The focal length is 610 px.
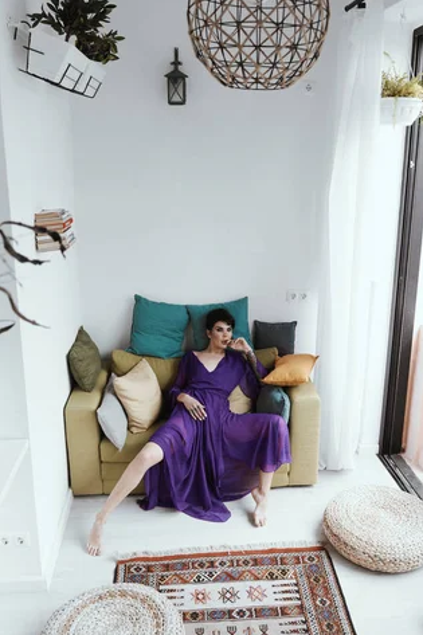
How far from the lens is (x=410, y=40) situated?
11.1ft

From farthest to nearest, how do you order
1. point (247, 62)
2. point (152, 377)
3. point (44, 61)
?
point (152, 377) > point (44, 61) > point (247, 62)

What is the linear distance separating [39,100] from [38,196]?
468 millimetres

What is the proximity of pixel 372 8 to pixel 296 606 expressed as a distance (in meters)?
2.89

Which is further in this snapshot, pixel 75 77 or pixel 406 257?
pixel 406 257

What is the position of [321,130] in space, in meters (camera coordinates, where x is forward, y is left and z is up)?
(3.68, -0.68, 1.15)

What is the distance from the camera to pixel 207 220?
3788 mm

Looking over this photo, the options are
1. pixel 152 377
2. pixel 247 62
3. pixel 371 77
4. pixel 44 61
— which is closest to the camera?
pixel 247 62

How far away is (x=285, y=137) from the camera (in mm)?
3673

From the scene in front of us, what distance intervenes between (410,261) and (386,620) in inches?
76.5

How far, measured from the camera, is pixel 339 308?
11.6 ft

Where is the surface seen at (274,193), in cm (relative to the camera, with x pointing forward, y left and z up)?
(376, -39, 77)

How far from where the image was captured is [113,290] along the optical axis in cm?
387

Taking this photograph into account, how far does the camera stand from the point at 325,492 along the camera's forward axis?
3.58 metres

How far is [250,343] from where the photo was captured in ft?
12.7

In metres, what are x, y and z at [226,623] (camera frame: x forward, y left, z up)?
(2.66, -0.06, -1.31)

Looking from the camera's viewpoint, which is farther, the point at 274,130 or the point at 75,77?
the point at 274,130

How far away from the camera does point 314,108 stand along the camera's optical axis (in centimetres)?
364

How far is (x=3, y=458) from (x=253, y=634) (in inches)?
50.1

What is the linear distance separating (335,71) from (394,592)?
2830 millimetres

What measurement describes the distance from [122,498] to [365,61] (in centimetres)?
260

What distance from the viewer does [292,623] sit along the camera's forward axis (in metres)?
2.64

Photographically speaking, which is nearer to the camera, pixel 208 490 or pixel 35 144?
pixel 35 144
